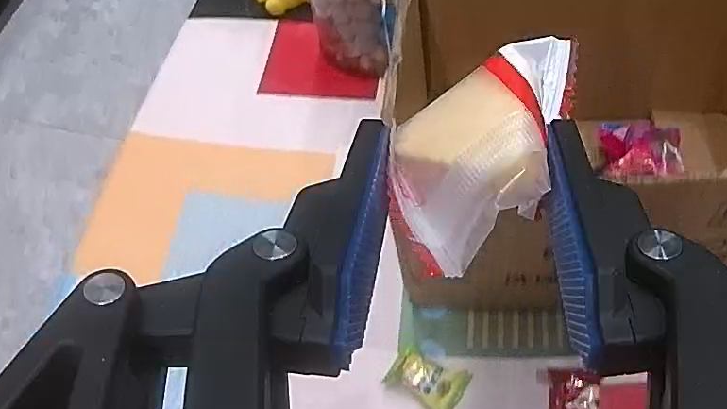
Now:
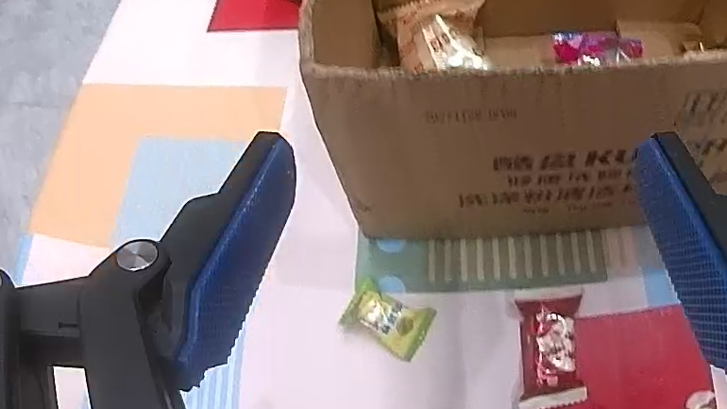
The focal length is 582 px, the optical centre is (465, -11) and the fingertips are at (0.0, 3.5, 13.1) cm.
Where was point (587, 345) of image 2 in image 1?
out of view
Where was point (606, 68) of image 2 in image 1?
[655, 179]
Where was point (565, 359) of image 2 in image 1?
out of view
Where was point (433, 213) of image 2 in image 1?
[476, 287]
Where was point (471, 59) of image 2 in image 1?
[520, 145]
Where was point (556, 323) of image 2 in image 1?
[584, 390]
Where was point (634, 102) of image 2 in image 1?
[674, 206]
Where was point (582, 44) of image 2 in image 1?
[627, 137]
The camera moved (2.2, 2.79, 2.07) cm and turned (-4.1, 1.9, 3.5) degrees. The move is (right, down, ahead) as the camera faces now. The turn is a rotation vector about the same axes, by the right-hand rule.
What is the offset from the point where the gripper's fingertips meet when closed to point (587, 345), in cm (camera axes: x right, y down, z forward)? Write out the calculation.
Match in image 1: out of view, so can't triangulate
Estimated depth ≈ 24.8 cm
Right of the camera ≈ 6.2 cm
Down from the camera ≈ 17.9 cm
Offset = (right, down, depth) - fingertips = (6.2, 17.9, 24.8) - (0.0, 3.5, 13.1) = (6.2, 14.4, 11.7) cm
If I closed now, would that point be between the fingertips? no
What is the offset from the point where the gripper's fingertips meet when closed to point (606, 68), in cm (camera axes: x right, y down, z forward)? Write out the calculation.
Match in image 1: (655, 179)
Lens distortion: too large to triangulate
Estimated depth ≈ 18.6 cm
Right of the camera = (x - centre x) · depth / focal length = (606 - 465) · 18.6 / 582 = 4.5 cm
Down from the camera = (y - centre y) · depth / focal length = (68 - (-11)) · 18.6 / 582 = 2.5 cm
Offset = (right, down, depth) - fingertips = (4.5, 2.5, 18.6) - (0.0, 3.5, 13.1) = (4.5, -1.0, 5.5) cm
If I closed now, would that point be between the fingertips? no
